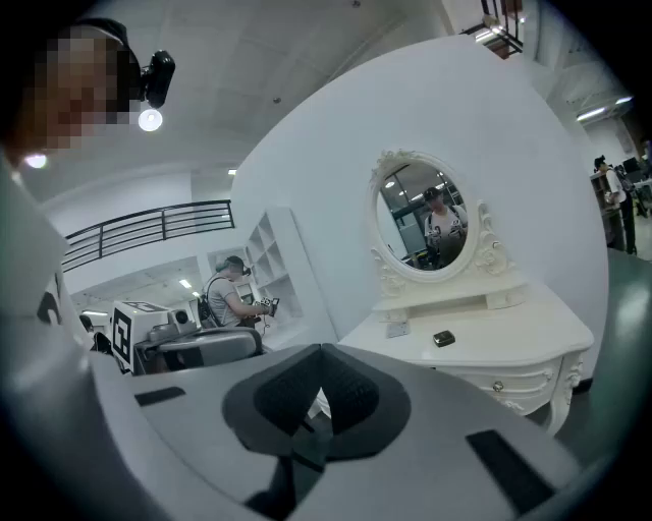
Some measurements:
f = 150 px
**Does point x=288, y=159 lie beyond 62 centimeters of the camera?**
Yes

**Looking at this photo, what's the depth of the small black makeup compact located at x=442, y=339? A rough figure will do.**
Approximately 42 centimeters

**Has point x=315, y=310 got more than 300 centimeters of space between it and the camera?**
No

**How far away from the viewer does point x=352, y=174 sit? A rough figure will do.**
Approximately 90 centimeters

**How much larger is the depth of point x=293, y=219 than that of point x=339, y=207? A rough figure will do.**
Approximately 40 centimeters

**what is distance between the small black makeup compact located at x=442, y=339 and point x=310, y=247
A rough figure will do.**
Approximately 115 centimeters

**Point x=352, y=174 is how far from point x=288, y=159? A rough figure will do.**
Approximately 80 centimeters

